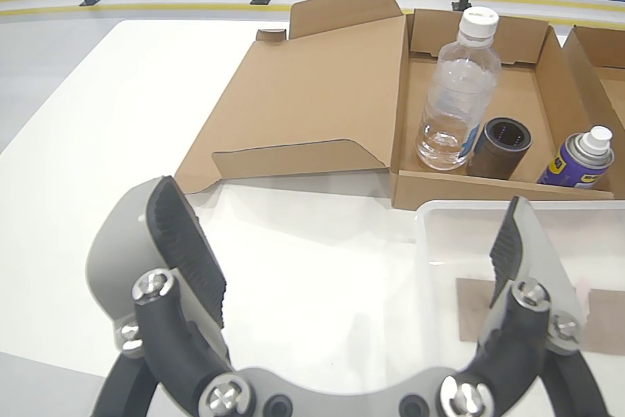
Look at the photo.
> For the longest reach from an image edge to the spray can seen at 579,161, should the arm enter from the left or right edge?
left
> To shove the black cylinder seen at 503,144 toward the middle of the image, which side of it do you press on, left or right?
right
